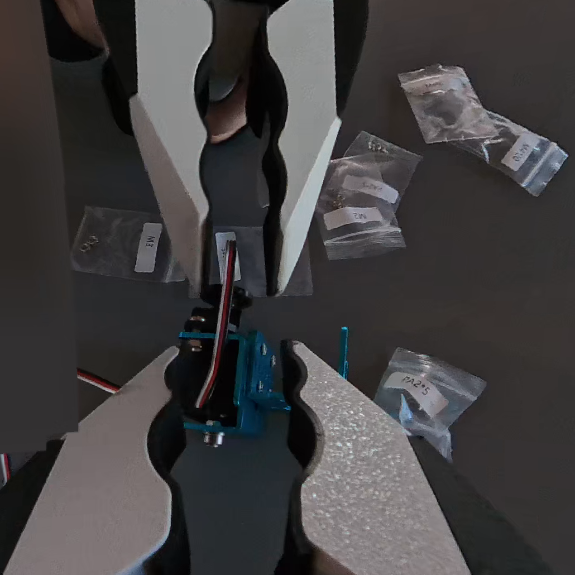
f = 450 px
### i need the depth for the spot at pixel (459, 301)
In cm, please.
Around 23.5 centimeters

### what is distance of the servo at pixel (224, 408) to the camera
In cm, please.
Around 14.8 centimeters

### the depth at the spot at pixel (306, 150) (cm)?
Around 17.1 centimeters

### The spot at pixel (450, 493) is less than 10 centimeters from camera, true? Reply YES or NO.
YES

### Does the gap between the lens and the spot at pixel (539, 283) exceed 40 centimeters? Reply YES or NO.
NO

